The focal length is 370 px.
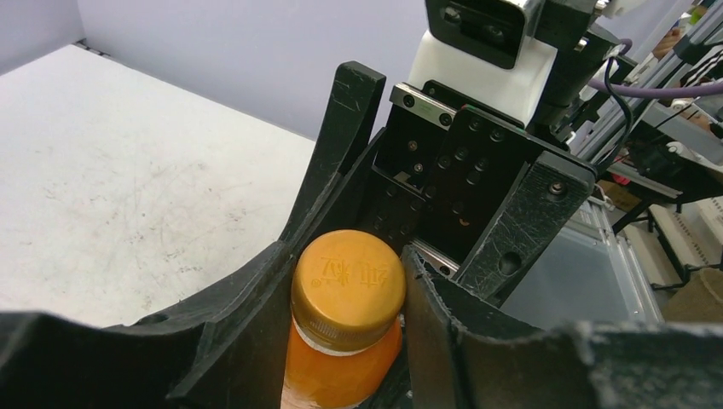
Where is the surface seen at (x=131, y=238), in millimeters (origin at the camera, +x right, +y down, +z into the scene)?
(-319, 41, 513)

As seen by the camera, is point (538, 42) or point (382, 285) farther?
point (538, 42)

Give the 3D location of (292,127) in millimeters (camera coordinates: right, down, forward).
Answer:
(-151, -183, 827)

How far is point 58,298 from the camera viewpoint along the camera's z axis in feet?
1.430

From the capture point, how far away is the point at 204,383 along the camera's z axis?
0.204ft

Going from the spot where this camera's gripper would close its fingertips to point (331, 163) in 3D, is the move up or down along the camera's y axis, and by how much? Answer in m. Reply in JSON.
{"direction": "up", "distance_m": 0.039}

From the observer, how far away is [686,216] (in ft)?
7.287

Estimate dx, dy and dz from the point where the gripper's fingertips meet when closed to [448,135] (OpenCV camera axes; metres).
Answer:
(0.046, -0.050, 0.018)

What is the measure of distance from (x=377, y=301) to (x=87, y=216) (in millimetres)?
557

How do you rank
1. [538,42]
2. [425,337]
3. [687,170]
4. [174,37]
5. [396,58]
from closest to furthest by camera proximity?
1. [425,337]
2. [538,42]
3. [396,58]
4. [174,37]
5. [687,170]

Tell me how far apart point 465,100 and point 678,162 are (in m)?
1.384

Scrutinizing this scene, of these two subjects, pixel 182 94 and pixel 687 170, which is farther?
pixel 687 170

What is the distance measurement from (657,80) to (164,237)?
780mm

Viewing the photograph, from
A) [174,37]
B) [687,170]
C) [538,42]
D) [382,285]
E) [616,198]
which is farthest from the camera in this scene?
[616,198]

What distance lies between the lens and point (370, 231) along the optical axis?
8.48 inches

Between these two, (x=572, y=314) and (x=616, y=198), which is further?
(x=616, y=198)

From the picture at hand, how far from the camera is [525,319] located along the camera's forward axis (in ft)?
2.093

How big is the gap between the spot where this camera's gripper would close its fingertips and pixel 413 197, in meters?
0.058

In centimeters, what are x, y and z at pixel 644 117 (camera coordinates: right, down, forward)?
(48.8, -15.7, 62.3)

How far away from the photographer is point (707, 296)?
66.86 inches

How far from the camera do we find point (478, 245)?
15.2 centimetres

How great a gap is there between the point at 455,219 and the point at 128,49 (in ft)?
2.892

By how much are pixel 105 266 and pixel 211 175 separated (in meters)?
0.218

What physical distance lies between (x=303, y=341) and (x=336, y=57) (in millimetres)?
665

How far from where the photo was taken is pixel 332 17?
2.143 feet

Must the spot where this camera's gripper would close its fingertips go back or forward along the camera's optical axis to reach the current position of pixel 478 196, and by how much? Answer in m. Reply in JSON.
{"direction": "forward", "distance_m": 0.023}

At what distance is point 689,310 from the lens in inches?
69.03
